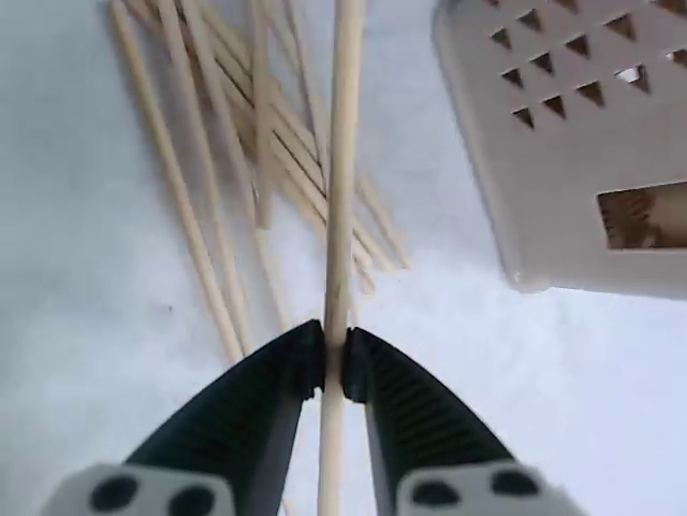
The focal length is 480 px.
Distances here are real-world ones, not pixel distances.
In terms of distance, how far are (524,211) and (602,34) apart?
8.8 centimetres

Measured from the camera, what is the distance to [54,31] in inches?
6.33

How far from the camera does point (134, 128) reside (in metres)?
0.17

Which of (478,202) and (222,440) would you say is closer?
(222,440)

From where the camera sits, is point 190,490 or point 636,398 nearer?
point 190,490

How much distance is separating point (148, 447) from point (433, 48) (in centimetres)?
20.7

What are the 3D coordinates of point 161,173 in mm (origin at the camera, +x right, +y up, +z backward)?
(-70, 31, -177)

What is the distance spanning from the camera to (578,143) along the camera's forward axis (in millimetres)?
183

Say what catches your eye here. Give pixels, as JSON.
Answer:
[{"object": "single chopstick", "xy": [346, 160]}]

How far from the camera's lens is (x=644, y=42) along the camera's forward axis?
0.476ft

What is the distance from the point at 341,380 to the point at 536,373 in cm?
16.8

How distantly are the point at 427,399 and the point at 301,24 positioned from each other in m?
0.16

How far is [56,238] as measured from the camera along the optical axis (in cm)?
16.2

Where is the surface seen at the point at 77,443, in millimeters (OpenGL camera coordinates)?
(-95, -63, -166)

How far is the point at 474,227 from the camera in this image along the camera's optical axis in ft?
0.79

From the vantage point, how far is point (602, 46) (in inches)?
6.17

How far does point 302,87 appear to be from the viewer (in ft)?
0.66

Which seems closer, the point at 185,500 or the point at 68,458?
the point at 185,500
